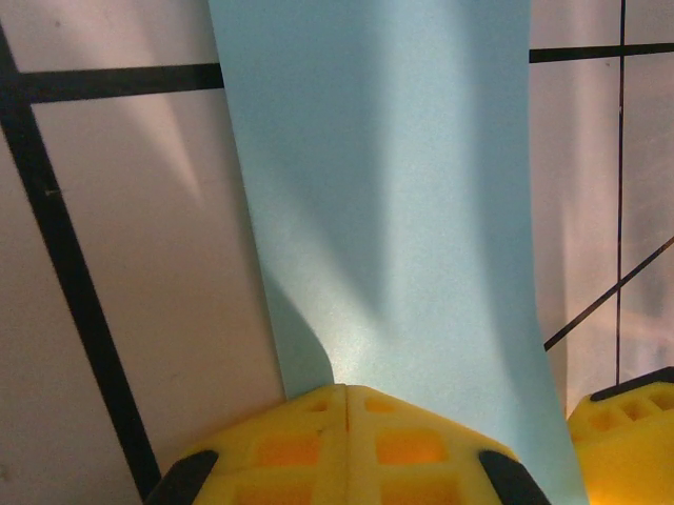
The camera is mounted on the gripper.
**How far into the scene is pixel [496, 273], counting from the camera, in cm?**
12.8 cm

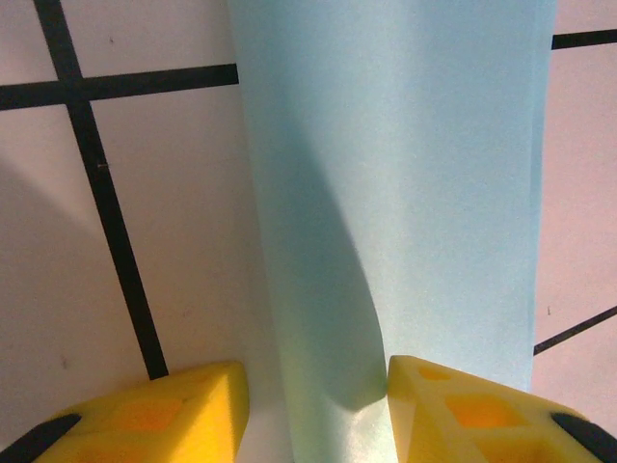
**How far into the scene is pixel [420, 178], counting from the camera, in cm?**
10.1 cm

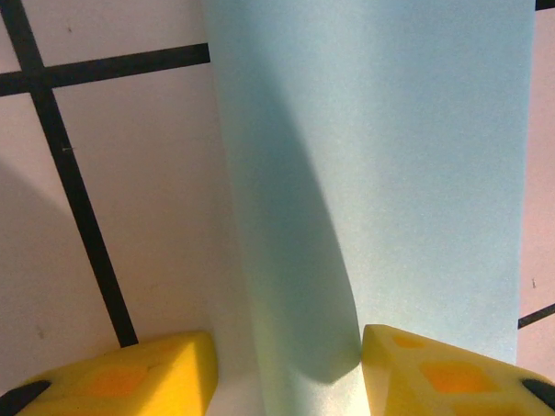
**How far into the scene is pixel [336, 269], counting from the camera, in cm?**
9.7 cm

